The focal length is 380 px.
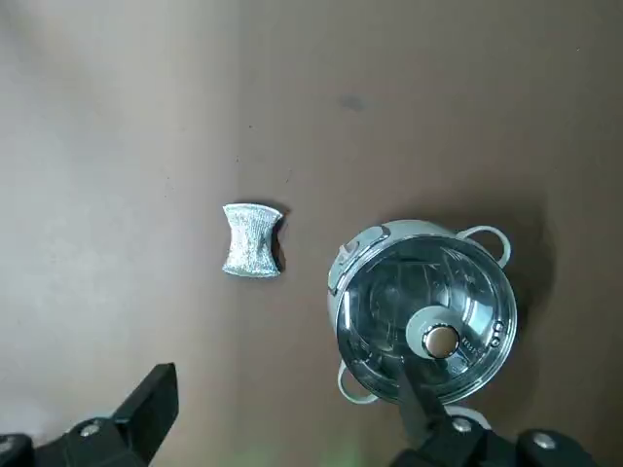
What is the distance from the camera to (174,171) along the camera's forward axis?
0.600 meters

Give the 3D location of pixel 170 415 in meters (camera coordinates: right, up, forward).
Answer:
(-0.050, -0.063, 0.131)

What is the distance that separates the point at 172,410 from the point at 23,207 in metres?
0.639

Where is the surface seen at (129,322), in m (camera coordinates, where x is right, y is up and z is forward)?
(-0.312, -0.149, 0.640)

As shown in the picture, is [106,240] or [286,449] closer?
[106,240]

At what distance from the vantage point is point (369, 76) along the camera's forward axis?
22.69 inches

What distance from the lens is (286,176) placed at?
23.64 inches

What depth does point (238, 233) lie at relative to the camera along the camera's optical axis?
0.603 meters

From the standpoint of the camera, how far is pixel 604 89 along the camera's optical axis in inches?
22.79

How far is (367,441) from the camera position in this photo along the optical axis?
0.675 meters

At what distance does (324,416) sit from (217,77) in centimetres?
59.8

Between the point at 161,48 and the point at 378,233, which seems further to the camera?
the point at 161,48

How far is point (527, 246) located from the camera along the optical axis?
618 mm

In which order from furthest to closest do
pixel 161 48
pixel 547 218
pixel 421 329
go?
pixel 547 218 > pixel 161 48 > pixel 421 329

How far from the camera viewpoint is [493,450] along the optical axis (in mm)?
92

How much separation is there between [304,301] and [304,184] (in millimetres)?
194

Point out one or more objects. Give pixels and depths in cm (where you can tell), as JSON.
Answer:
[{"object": "silver sponge", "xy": [252, 240], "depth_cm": 60.2}, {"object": "glass lid", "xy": [422, 321]}]

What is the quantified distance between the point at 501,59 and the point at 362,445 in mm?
687
